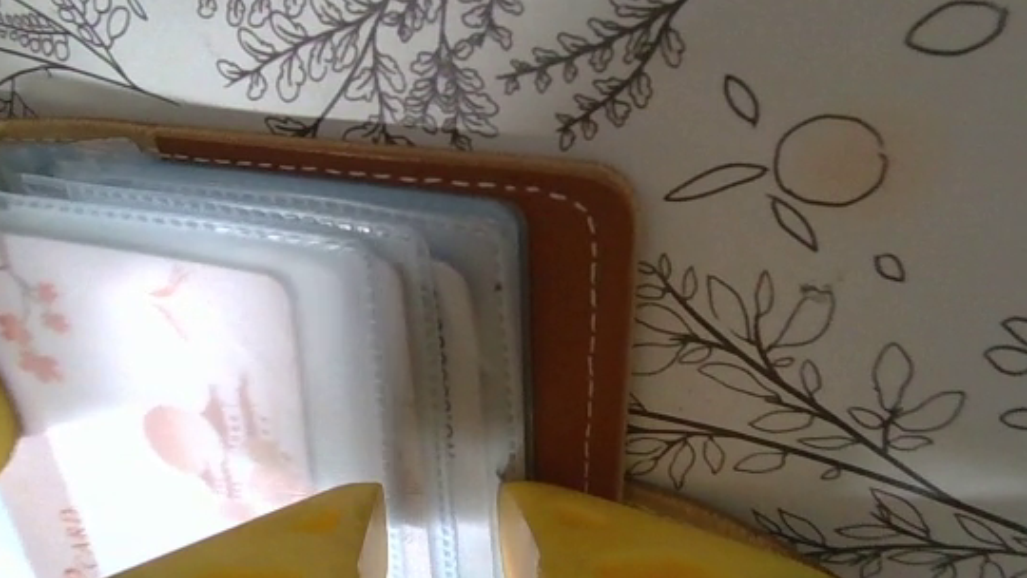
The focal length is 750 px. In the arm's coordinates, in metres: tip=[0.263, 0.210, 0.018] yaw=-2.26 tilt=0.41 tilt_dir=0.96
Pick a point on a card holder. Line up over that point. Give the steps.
Card holder: at (573, 289)
Spot straight below the gripper: (451, 512)
Gap right in the picture ≈ 0.012 m
Gap up in the picture ≈ 0.034 m
Picture right, in the arm's axes = (cos(yaw), sin(yaw)) = (cos(-2.26), sin(-2.26)) = (-0.636, -0.772)
Picture up, in the arm's axes = (-sin(yaw), cos(yaw)) = (0.772, -0.636)
Move = gap right × picture right + gap up × picture up = 0.012 × (-0.636, -0.772) + 0.034 × (0.772, -0.636) = (0.019, -0.031) m
Goal = tip + move = (0.263, 0.210) + (0.019, -0.031) = (0.282, 0.179) m
Length of the move = √(0.019² + (-0.031)²) = 0.036 m
Lined up before moving (within 0.02 m)? 0.036 ≥ 0.02, so no
